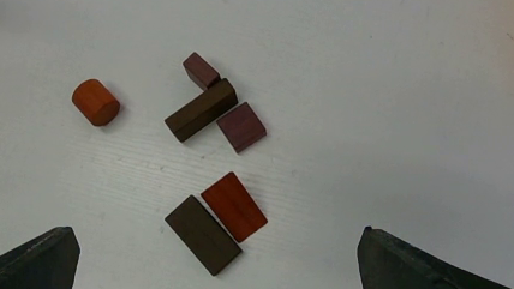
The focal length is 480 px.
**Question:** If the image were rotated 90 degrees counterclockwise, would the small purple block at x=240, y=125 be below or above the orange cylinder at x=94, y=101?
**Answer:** above

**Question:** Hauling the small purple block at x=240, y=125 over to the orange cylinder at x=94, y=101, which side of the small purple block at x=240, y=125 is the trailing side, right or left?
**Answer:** right

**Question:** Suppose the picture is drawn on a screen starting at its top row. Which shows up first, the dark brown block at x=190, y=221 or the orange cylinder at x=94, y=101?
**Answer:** the orange cylinder

